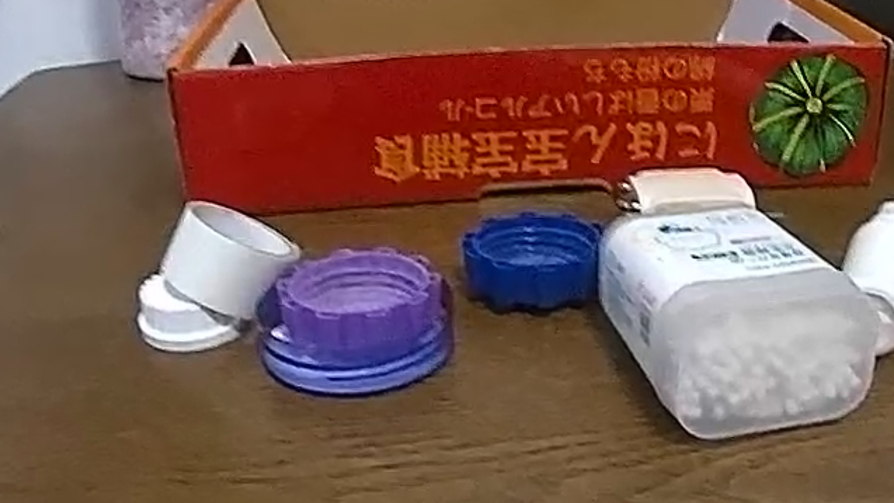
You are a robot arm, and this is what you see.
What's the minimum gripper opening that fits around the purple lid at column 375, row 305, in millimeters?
55 millimeters
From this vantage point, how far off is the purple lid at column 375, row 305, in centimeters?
33.3 centimeters
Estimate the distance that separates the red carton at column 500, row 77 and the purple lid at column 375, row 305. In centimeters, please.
15.1 centimeters
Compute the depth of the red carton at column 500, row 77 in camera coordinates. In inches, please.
17.2 inches
